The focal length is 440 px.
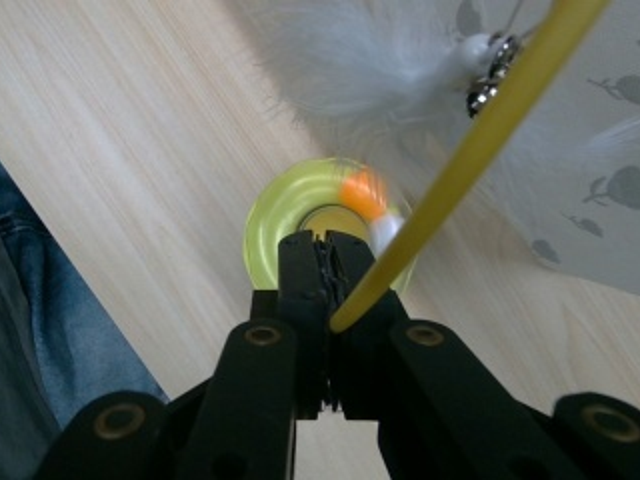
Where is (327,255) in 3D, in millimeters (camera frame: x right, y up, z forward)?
(2, -4, 119)

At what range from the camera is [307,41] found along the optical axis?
0.918 feet

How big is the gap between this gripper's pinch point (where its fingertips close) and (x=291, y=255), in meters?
0.008

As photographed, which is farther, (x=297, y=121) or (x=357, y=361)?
(x=297, y=121)

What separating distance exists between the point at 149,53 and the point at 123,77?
2.3 cm

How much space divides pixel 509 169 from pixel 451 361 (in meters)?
0.205

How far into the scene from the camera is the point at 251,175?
0.285 m

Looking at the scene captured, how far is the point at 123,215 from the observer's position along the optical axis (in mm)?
282

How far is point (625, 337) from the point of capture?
30.7 centimetres

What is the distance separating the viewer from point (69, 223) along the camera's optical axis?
280 mm

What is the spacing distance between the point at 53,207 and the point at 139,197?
0.060m

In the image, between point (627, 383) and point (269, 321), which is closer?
point (269, 321)

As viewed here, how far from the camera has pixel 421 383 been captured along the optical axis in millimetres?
63

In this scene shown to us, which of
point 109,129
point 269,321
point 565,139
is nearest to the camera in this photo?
point 269,321

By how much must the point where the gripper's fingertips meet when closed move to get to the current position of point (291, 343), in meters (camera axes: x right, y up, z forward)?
(-0.003, -0.009, -0.040)

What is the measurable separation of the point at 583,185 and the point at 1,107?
34.3 centimetres

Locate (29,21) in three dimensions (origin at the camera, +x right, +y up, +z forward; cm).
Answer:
(-19.2, 14.5, 26.9)

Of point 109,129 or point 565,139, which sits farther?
point 109,129

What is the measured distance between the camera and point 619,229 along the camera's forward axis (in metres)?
0.202

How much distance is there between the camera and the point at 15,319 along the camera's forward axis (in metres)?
0.299

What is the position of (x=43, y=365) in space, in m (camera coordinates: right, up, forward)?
(-0.211, -0.096, 0.311)

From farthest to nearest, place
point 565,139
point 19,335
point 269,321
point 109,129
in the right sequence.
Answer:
point 19,335, point 109,129, point 565,139, point 269,321

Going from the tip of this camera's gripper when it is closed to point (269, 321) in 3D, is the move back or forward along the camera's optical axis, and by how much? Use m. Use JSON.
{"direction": "back", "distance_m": 0.034}

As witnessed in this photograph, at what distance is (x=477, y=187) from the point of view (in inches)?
11.60

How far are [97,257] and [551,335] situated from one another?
1.021 feet

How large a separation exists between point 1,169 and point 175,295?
19.3cm

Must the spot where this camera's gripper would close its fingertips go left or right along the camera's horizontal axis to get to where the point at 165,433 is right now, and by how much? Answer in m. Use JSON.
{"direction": "left", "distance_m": 0.019}
